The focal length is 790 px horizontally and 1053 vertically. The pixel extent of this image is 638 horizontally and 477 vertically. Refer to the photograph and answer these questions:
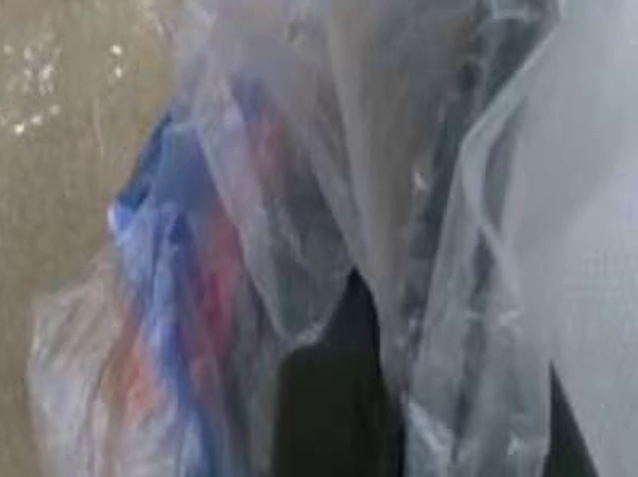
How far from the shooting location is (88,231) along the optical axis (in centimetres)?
45.7

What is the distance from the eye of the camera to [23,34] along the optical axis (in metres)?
0.458

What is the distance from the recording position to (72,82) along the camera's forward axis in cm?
46.6

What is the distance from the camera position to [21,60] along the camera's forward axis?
455mm

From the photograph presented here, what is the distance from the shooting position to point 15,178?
1.454ft

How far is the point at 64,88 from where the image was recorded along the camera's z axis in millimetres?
463

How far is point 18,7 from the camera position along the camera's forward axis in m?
0.459
